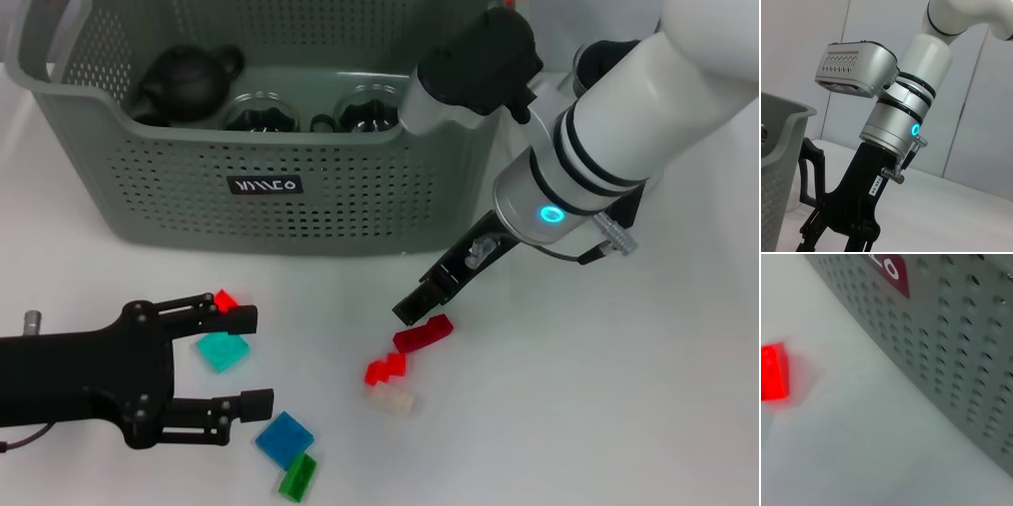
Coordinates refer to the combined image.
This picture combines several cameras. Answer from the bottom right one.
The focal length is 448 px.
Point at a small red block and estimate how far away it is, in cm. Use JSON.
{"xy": [770, 371], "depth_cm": 25.3}
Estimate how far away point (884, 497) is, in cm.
23.4
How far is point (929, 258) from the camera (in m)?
0.132
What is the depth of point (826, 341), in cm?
27.7
